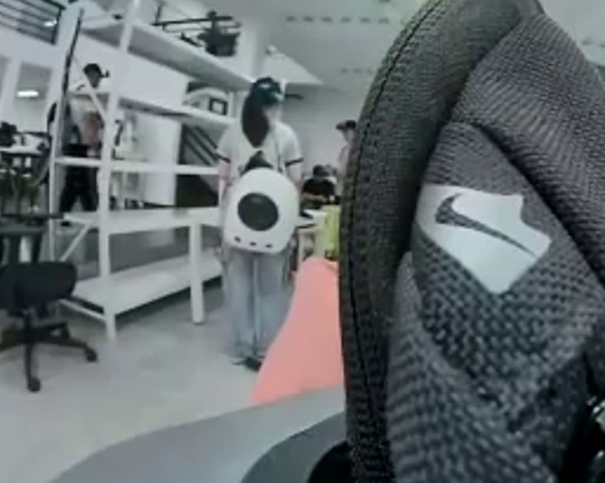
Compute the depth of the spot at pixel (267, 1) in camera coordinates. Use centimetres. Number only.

381

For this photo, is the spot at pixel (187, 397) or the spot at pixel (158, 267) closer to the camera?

spot at pixel (187, 397)

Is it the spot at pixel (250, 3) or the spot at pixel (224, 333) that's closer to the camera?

spot at pixel (224, 333)

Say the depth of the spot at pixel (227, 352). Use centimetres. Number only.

239

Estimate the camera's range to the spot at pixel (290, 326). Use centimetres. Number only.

81

